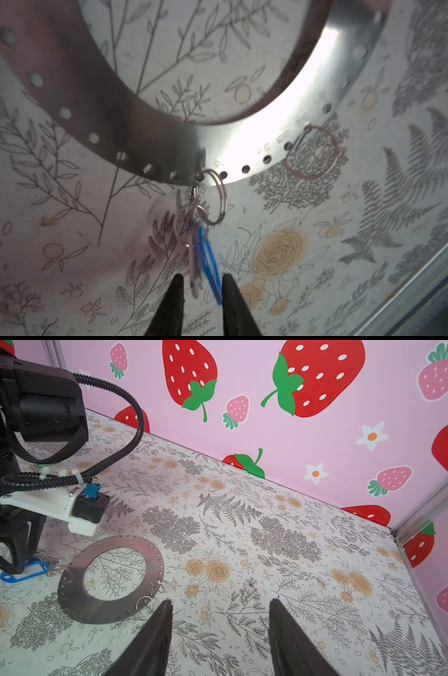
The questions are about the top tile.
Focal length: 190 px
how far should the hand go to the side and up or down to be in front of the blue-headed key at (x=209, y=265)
right: 0.004m and up: 0.002m
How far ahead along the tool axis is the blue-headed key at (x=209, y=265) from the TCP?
around 0.009m
